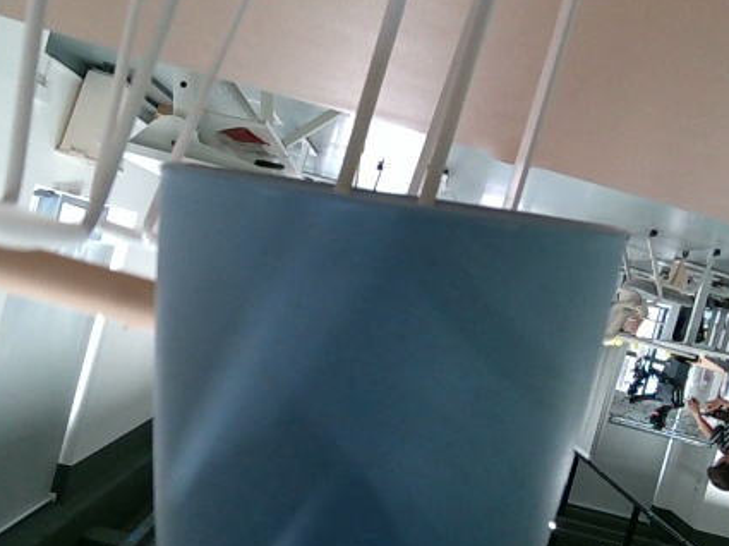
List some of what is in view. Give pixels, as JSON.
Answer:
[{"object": "white wires", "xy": [474, 36]}]

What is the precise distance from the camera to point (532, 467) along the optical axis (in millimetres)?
101

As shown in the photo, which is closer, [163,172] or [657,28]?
[163,172]

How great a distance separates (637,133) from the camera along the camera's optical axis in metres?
0.444

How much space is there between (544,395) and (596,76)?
316 millimetres

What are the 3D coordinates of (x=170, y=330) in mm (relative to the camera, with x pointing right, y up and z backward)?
(-29, -9, -101)

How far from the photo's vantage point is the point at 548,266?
93 mm

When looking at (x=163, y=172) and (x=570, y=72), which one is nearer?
(x=163, y=172)

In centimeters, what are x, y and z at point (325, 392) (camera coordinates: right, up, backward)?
(-0.5, -1.7, -9.4)

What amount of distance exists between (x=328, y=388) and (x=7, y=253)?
12.2 centimetres

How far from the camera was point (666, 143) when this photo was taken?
448 mm

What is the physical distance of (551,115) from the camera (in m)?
0.464

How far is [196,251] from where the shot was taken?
0.096 metres

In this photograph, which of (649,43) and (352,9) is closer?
(649,43)

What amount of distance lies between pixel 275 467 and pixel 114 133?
0.514ft

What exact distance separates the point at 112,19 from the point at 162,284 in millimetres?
495

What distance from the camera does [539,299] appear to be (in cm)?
9.4

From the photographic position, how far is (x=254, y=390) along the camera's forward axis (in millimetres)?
96
